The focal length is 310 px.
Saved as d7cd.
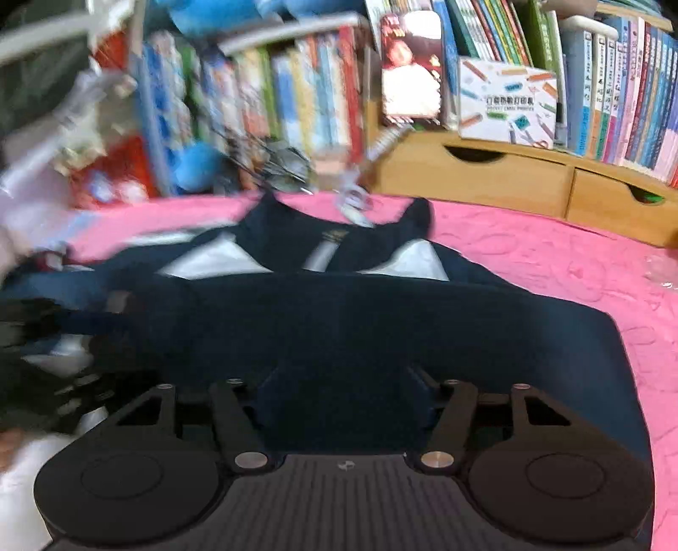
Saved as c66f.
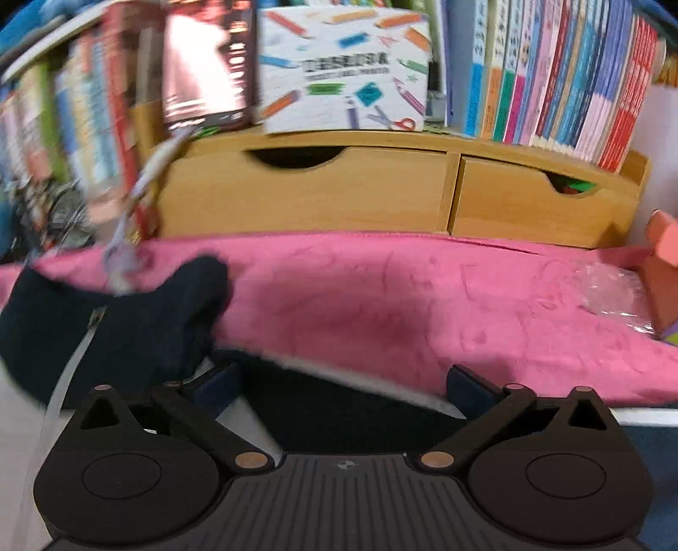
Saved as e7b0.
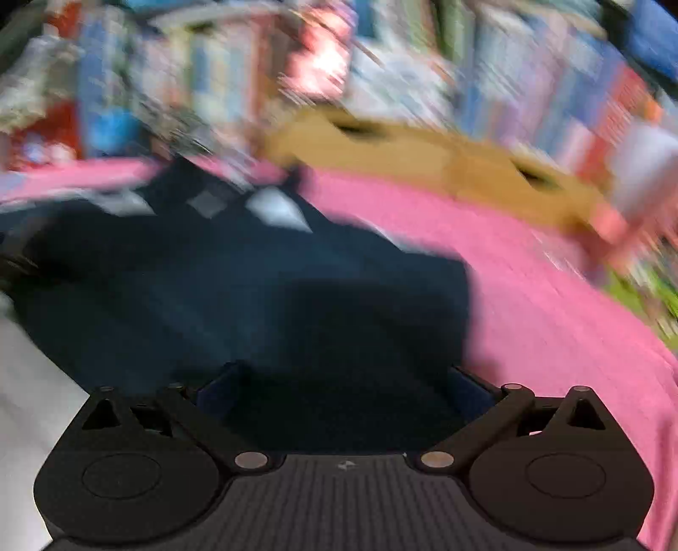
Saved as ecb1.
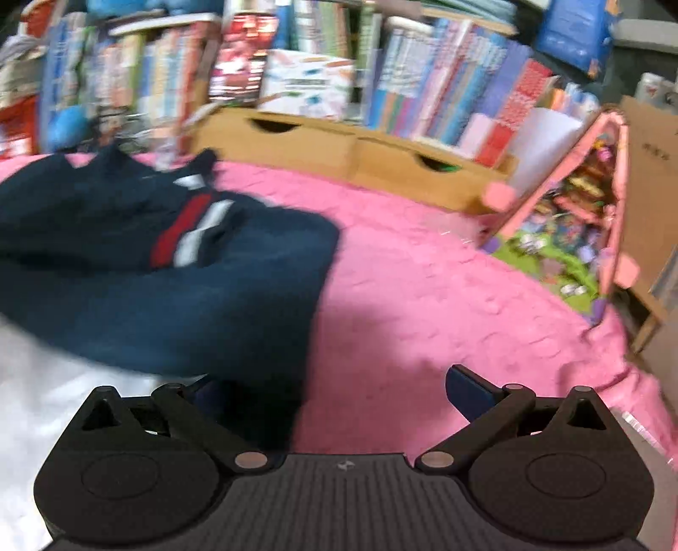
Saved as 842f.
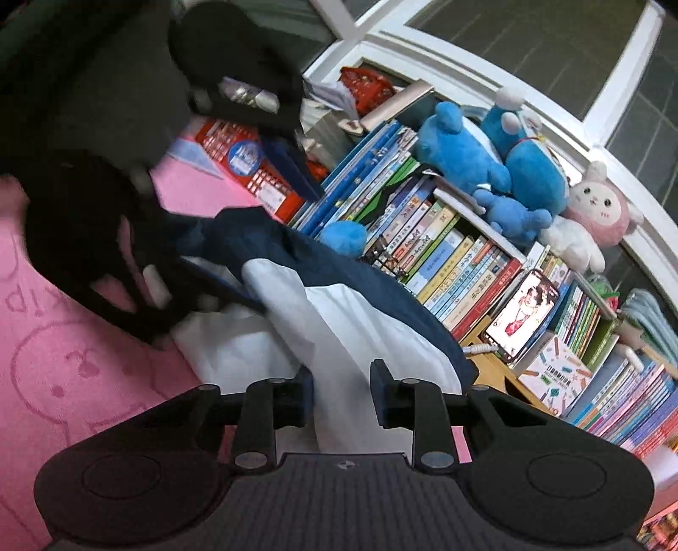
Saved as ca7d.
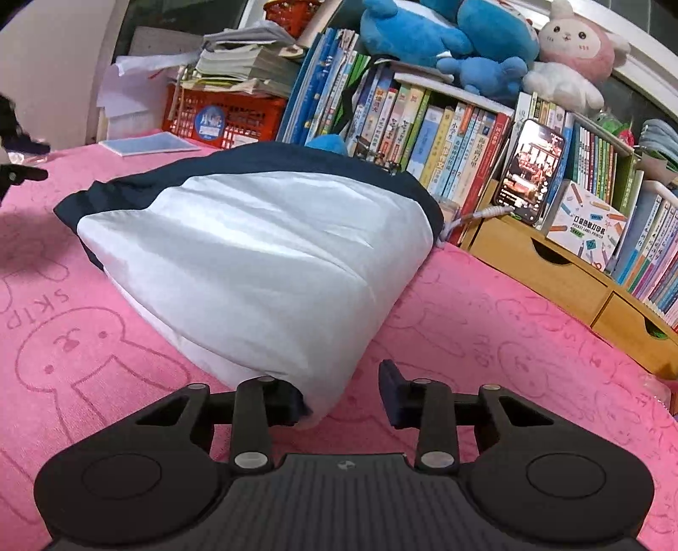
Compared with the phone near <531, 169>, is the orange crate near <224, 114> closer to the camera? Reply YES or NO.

NO

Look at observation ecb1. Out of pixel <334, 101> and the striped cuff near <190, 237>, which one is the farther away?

pixel <334, 101>

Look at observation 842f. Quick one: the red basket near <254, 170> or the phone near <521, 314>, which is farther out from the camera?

the red basket

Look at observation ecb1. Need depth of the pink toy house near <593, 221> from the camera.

0.261 m

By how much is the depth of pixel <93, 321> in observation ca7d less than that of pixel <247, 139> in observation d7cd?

0.282 m

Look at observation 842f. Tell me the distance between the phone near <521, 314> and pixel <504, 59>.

0.778 m

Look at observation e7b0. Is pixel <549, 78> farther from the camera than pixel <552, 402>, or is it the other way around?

pixel <549, 78>

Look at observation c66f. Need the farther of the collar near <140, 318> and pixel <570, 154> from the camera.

pixel <570, 154>

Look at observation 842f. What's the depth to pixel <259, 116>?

0.093 m

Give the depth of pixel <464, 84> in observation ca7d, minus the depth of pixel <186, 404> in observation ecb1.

0.324 m

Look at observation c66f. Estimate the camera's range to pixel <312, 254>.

0.224 m

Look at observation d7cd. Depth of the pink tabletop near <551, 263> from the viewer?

0.259 m

